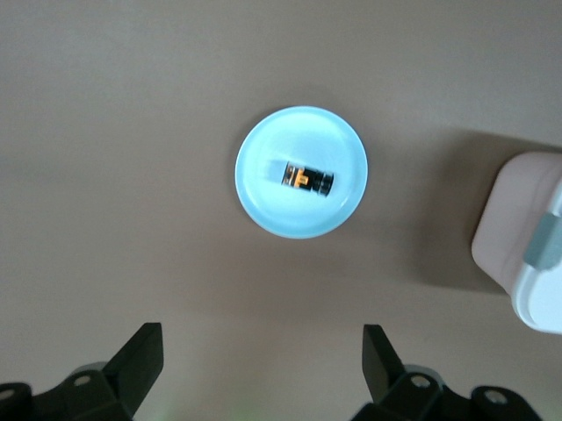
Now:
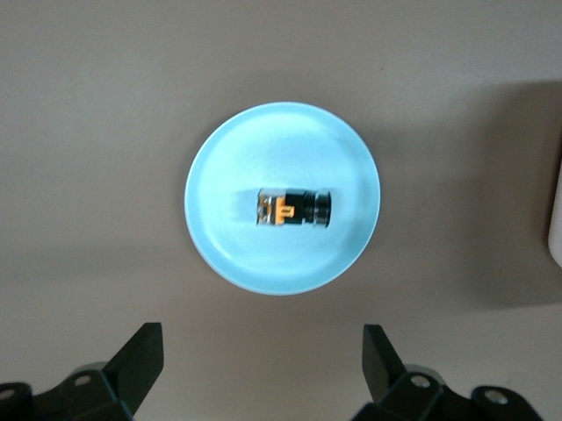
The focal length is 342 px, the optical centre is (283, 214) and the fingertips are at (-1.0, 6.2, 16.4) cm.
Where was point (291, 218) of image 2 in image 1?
[305, 185]
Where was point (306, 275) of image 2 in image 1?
[305, 227]
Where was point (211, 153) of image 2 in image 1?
[260, 131]
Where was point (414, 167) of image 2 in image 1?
[393, 171]
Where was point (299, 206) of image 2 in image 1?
[312, 178]
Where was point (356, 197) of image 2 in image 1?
[349, 182]
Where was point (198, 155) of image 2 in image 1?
[253, 130]
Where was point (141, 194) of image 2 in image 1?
[207, 147]
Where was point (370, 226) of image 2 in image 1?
[354, 203]
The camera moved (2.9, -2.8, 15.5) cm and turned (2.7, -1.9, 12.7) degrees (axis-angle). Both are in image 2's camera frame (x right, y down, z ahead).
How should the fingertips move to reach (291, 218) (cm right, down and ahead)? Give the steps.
Match in image 1: (305, 185)
Lens distortion: small
Corrected for the turn = (305, 185) rotated by (-2.7, 1.9, -12.7) degrees = (311, 196)
Shift in y = 196 − 218 = -22 px
Pixels from centre = 196 − 214 = -18 px
Depth = (focal length × move down − pixels from centre × move ahead) ÷ shift = (342 × (-2.8) − (-18) × 15.5) ÷ (-22) = (-957.6 − (-279)) ÷ (-22) = -678.6 ÷ (-22) = 30.8 cm
Right of the camera = (x − centre x) × depth ÷ focal length = (291 − 283) × 30.8 ÷ 342 = 0.7 cm
Down from the camera = (y − centre y) × depth ÷ focal length = (218 − 214) × 30.8 ÷ 342 = 0.4 cm
Offset = (right, down, depth) − fingertips = (0.7, 0.4, 30.8) − (-1.0, 6.2, 16.4) = (1.7, -5.8, 14.4) cm
Would the fingertips close on that exact spot? no
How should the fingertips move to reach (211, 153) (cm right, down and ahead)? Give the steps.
Match in image 1: (260, 131)
Lens distortion: small
Corrected for the turn = (260, 131) rotated by (-2.7, 1.9, -12.7) degrees = (256, 154)
Shift in x = 256 − 211 = 45 px
Pixels from centre = 256 − 283 = -27 px
Depth = (focal length × move right − pixels from centre × move ahead) ÷ shift = (342 × 2.9 − (-27) × 15.5) ÷ 45 = (991.8 − (-418.5)) ÷ 45 = 1410.3 ÷ 45 = 31.3 cm
Right of the camera = (x − centre x) × depth ÷ focal length = (211 − 283) × 31.3 ÷ 342 = -6.6 cm
Down from the camera = (y − centre y) × depth ÷ focal length = (153 − 214) × 31.3 ÷ 342 = -5.6 cm
Offset = (right, down, depth) − fingertips = (-6.6, -5.6, 31.3) − (-1.0, 6.2, 16.4) = (-5.6, -11.8, 14.9) cm
Would the fingertips close on that exact spot? no
